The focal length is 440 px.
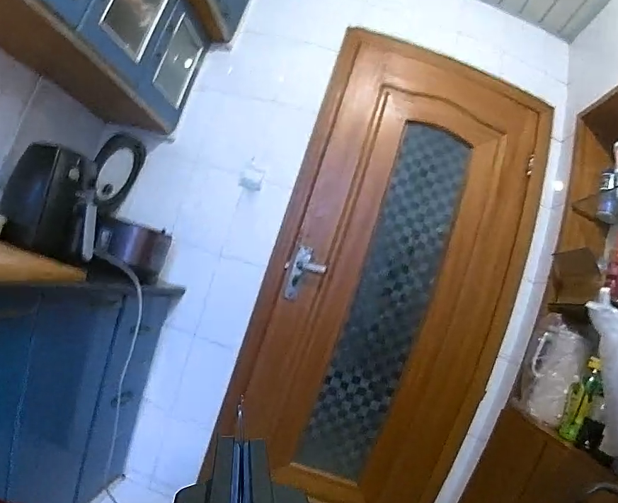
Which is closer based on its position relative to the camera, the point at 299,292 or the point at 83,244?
the point at 83,244

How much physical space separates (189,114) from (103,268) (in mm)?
760

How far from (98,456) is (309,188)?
1.13 m

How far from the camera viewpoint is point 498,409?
4.438ft

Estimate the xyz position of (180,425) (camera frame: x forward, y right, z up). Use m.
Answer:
(1.441, -0.462, -0.624)

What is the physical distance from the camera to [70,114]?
4.265 ft

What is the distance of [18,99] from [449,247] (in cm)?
146.2

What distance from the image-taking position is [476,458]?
1326 mm

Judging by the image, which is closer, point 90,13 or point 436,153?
point 90,13

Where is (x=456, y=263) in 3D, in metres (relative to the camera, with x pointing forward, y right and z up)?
(1.473, 0.515, -0.028)

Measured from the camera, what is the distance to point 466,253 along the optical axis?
1.48 metres

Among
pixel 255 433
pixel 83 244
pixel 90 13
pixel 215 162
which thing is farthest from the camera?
pixel 215 162

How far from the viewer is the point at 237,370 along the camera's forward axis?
144.0cm

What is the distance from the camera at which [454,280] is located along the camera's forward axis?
1.47m

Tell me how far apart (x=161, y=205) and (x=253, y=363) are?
65.6cm

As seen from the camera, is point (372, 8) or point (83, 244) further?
point (372, 8)

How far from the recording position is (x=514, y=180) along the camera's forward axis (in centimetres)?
149.9

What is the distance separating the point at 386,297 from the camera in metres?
1.47

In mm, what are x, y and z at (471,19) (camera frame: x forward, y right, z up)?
(1588, 709, 1008)

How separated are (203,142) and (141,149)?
0.746 feet

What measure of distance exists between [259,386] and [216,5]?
1.33 m

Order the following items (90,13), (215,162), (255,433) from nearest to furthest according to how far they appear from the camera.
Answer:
(90,13) → (255,433) → (215,162)

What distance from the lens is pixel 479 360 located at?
1437 millimetres
